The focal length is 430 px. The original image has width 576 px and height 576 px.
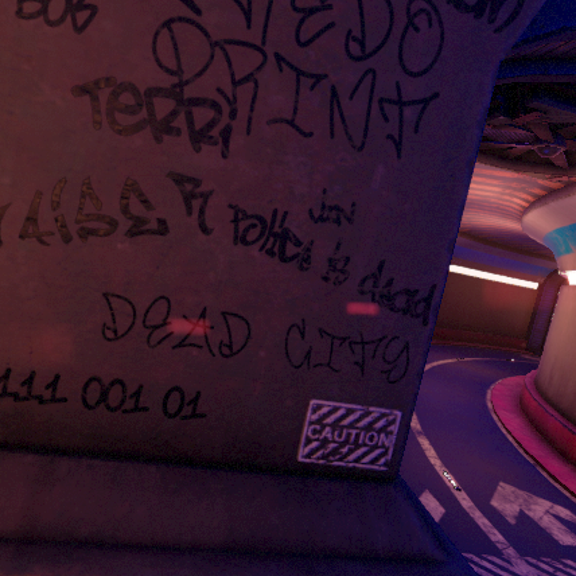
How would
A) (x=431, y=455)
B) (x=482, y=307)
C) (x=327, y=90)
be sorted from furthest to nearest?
(x=482, y=307)
(x=431, y=455)
(x=327, y=90)

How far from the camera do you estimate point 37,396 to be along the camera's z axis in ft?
11.1

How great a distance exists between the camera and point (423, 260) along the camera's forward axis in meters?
3.81

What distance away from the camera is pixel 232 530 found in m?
3.44

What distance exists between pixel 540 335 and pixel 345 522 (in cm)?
5839

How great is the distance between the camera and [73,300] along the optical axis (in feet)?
11.0

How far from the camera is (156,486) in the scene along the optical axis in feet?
11.5

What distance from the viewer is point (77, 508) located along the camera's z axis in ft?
10.7

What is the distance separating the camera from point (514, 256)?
158 feet

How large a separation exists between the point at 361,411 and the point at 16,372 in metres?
2.89

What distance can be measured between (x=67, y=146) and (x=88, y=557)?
120 inches

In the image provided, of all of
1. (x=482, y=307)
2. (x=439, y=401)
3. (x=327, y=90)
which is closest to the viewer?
(x=327, y=90)

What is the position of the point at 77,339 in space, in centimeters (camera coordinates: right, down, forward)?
(-167, 42, 340)

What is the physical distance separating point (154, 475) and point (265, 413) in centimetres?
107

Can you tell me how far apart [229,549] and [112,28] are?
4.04m

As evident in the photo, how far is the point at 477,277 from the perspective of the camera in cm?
4975

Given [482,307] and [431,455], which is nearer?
[431,455]

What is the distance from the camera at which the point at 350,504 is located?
12.5 ft

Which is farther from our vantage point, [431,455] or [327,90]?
[431,455]

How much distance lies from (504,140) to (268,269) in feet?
46.6

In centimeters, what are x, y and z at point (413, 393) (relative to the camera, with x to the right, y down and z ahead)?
(117, 99, 395)

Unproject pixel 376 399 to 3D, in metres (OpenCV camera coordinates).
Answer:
(0.81, 1.03, 3.89)

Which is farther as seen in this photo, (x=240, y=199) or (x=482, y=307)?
(x=482, y=307)
